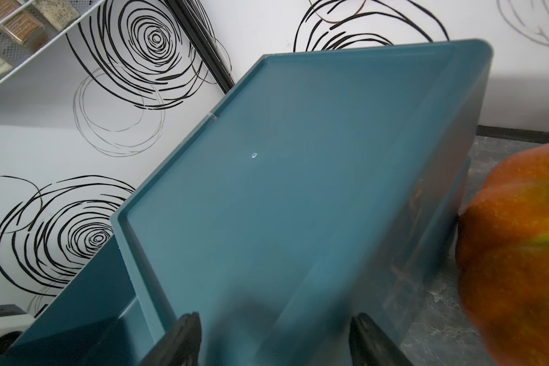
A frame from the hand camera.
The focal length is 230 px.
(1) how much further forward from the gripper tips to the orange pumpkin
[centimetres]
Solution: 5.1
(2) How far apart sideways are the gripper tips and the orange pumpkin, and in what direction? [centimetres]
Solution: right by 16.0
